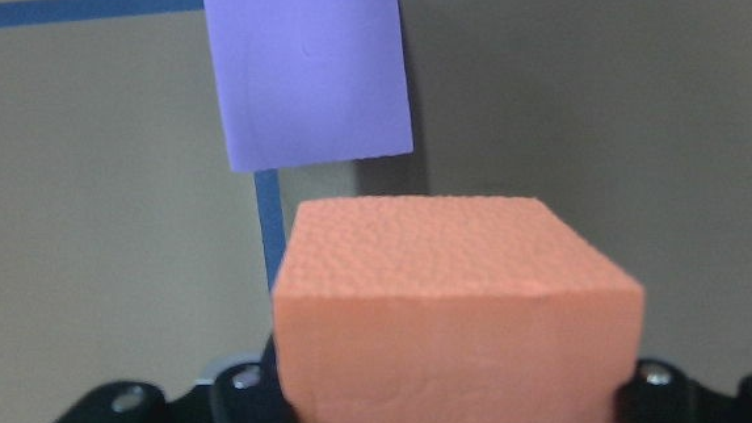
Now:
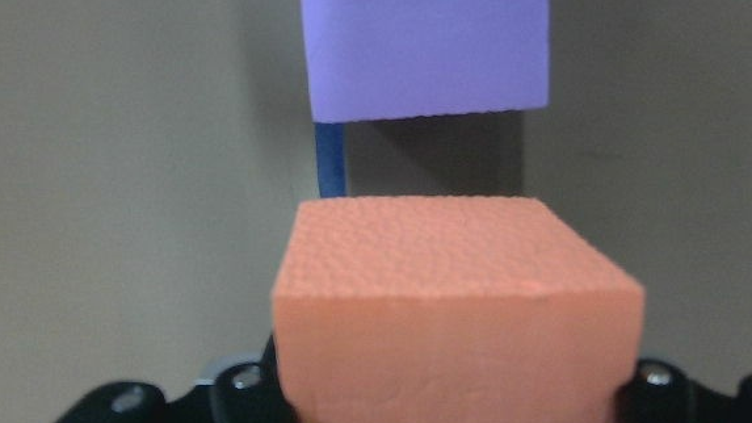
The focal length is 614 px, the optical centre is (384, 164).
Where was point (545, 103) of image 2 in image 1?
[412, 149]
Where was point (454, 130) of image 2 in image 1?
[369, 169]
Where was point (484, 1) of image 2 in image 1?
[355, 74]
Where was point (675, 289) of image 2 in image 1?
hidden
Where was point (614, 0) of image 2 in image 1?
[492, 57]
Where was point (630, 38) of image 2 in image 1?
[508, 87]
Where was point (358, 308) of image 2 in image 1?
moved
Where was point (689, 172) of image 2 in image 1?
[569, 195]
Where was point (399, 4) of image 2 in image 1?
[291, 79]
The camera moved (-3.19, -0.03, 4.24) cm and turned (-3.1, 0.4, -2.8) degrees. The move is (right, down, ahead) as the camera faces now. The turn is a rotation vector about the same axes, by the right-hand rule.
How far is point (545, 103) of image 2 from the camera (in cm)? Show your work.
Match in image 1: (412, 149)
Lens distortion: small
With the camera's turn undone = (412, 149) rotated by (3.1, -0.4, 2.8) degrees = (409, 117)
Disparity in x = 409 - 545 = -136 px
Pixels from centre = 409 - 384 = 25 px
Depth = (focal length * move right - pixels from centre * move ahead) / disparity = (614 * (-3.19) - 25 * 4.24) / (-136) = (-1958.66 - 106) / (-136) = -2064.66 / (-136) = 15.2 cm
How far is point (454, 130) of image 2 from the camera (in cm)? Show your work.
Match in image 1: (369, 169)
Lens distortion: small
With the camera's turn undone = (369, 169) rotated by (3.1, -0.4, 2.8) degrees = (365, 135)
Disparity in x = 365 - 454 = -89 px
Pixels from centre = 365 - 384 = -19 px
Depth = (focal length * move right - pixels from centre * move ahead) / disparity = (614 * (-3.19) - (-19) * 4.24) / (-89) = (-1958.66 - (-80.56)) / (-89) = -1878.1 / (-89) = 21.1 cm
